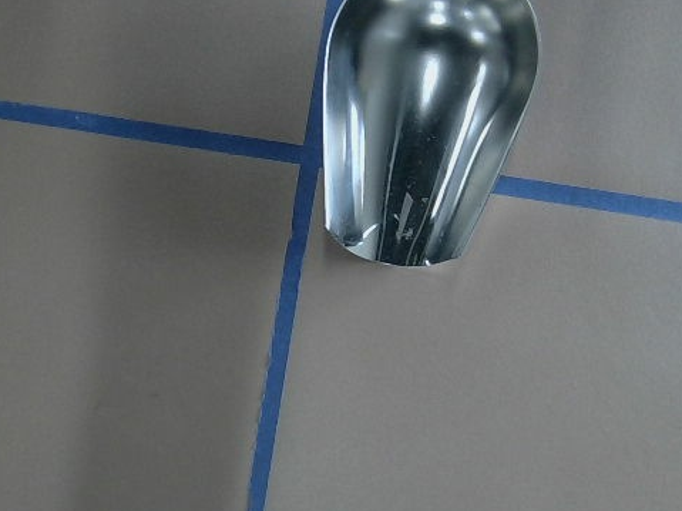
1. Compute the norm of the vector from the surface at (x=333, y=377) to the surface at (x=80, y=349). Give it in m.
0.137 metres
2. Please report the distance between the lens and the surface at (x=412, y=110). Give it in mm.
314 millimetres
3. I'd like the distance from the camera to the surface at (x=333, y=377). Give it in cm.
34.8 centimetres
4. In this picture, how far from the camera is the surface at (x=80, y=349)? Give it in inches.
13.9 inches
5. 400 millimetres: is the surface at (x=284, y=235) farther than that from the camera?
no
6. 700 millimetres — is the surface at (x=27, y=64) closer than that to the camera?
yes
